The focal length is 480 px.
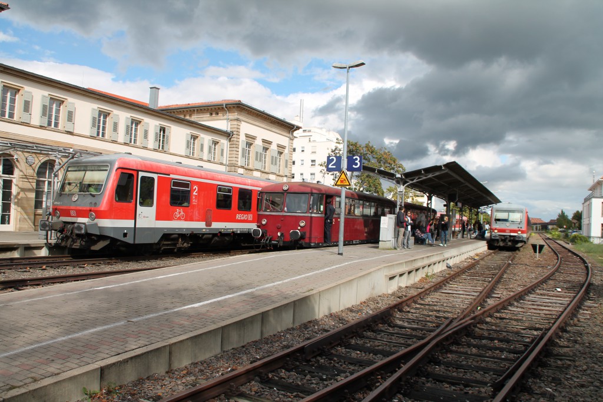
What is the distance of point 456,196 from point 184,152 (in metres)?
19.4

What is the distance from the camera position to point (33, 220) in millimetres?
24609

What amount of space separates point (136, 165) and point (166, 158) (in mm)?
19664

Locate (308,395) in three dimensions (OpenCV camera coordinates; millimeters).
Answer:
(73, 1939, 4789)

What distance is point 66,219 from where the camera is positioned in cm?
1430

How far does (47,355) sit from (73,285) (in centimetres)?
387

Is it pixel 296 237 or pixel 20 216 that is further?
pixel 20 216

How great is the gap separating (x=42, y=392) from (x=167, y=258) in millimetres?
12147

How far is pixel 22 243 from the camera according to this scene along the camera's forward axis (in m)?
15.2

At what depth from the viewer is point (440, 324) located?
8617mm

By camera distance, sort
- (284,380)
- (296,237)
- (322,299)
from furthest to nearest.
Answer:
(296,237)
(322,299)
(284,380)

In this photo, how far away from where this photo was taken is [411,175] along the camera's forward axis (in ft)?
74.0

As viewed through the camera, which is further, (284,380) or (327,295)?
(327,295)

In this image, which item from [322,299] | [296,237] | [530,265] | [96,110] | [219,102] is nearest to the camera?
[322,299]

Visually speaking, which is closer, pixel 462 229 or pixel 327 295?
pixel 327 295

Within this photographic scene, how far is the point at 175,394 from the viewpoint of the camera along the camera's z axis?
432cm

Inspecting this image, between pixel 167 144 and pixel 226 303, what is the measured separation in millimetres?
27936

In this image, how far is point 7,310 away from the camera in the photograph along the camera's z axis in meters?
6.30

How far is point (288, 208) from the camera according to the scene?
18.7 m

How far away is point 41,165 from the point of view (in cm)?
2488

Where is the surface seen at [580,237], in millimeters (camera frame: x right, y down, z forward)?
(29545, 3869, 51000)

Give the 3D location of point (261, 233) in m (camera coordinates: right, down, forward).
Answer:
(-1.56, 1.26, 18.66)

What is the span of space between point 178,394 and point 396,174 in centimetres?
1892
